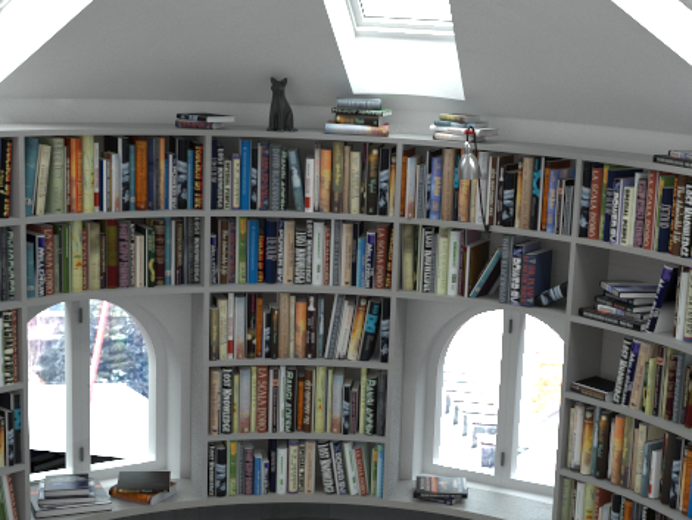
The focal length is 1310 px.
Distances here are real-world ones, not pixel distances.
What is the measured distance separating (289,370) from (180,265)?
0.77m

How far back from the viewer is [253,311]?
21.8 feet

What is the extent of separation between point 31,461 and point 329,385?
888 cm

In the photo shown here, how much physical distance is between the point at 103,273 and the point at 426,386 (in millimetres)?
1859

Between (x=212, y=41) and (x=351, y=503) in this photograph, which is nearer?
(x=212, y=41)

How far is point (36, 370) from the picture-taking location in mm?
24119

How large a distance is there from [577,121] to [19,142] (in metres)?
2.62

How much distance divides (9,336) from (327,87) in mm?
1957

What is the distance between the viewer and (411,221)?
6.52 meters

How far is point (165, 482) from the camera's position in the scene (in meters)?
6.74

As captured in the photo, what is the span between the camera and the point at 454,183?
6459 millimetres

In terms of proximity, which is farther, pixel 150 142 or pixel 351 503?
pixel 351 503

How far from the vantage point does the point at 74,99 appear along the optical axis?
6.48m

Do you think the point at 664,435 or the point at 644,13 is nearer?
the point at 644,13

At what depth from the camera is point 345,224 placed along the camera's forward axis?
664 cm

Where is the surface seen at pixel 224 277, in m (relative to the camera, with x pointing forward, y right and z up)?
(6.64, -0.60, -0.09)

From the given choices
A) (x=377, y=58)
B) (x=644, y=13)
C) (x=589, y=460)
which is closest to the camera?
(x=644, y=13)

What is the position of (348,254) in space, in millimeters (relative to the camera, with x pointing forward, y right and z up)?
(6668, 15, 28)

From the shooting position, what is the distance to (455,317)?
23.0 feet

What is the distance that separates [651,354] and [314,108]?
2.18 meters

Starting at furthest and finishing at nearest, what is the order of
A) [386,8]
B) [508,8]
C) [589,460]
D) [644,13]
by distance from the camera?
1. [386,8]
2. [589,460]
3. [508,8]
4. [644,13]

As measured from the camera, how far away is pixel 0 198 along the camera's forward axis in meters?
5.99

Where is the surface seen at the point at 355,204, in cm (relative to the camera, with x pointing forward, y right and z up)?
(657, 5, 28)
